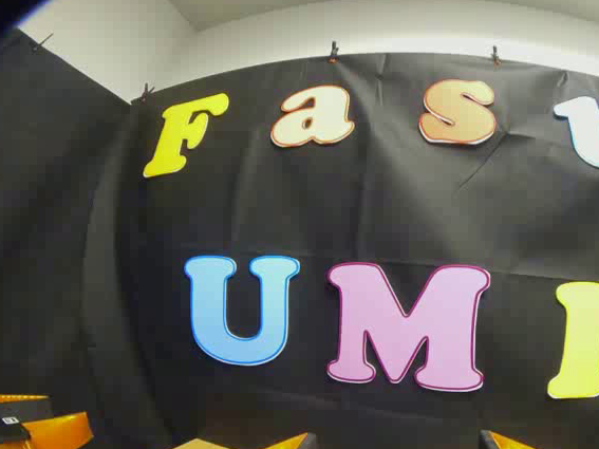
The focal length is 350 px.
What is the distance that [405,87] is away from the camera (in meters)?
0.89

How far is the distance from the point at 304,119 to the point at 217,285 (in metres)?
0.57

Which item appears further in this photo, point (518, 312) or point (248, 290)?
point (248, 290)

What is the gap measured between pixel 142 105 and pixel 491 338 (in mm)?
1510

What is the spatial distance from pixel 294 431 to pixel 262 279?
46.5 cm

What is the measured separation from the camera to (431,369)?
633 millimetres

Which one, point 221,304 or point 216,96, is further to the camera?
point 216,96

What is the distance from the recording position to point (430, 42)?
0.95 m

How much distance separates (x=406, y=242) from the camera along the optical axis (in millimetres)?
738

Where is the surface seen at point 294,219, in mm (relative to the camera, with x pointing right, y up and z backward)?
(-14, 16, -865)

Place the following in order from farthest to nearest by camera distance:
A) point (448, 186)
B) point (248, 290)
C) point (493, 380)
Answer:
point (248, 290), point (448, 186), point (493, 380)

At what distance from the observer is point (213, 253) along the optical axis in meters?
0.91

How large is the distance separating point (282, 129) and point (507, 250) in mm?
708

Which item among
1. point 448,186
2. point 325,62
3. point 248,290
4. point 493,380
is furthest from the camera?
point 325,62

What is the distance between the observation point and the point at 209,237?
92.8cm

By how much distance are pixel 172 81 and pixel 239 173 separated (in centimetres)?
70.3

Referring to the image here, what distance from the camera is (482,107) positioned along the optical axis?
0.79 metres

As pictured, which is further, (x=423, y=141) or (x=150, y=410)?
(x=150, y=410)

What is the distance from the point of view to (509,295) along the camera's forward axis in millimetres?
615

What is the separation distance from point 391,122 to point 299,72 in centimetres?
38.8

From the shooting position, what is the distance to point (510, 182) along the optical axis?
2.296ft

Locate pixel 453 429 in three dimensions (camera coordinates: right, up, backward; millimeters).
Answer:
(332, -530, -581)

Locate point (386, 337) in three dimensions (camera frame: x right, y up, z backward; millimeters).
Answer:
(187, -283, -692)
